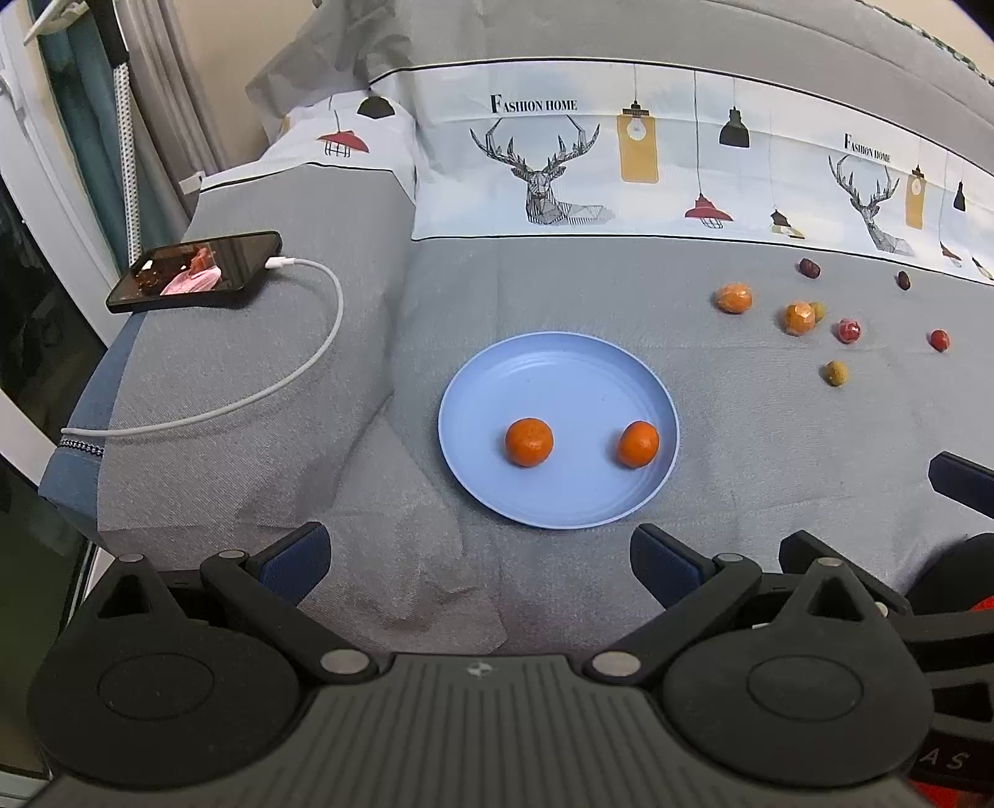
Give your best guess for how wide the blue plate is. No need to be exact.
198 millimeters.
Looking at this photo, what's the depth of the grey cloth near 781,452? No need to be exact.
356 millimeters.
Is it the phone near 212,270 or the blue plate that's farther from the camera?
The blue plate.
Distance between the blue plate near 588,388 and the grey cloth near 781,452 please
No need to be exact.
193 millimeters.
